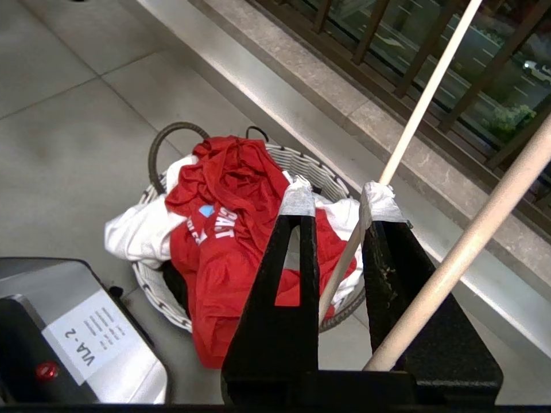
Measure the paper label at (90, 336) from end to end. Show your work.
True span ≈ 9.9 cm
Edge pixels: (71, 309), (109, 361)
Span in the image = √((109 - 71)² + (361 - 309)²) = 64 px
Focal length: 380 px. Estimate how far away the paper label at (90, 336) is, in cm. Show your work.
Distance = focal length × true span / span in the image = 380 × 9.9 / 64 = 58.8 cm
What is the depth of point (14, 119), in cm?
96.3
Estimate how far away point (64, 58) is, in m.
1.09
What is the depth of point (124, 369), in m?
0.55
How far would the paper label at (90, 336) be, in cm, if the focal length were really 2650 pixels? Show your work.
Distance = focal length × true span / span in the image = 2650 × 9.9 / 64 = 409.9 cm
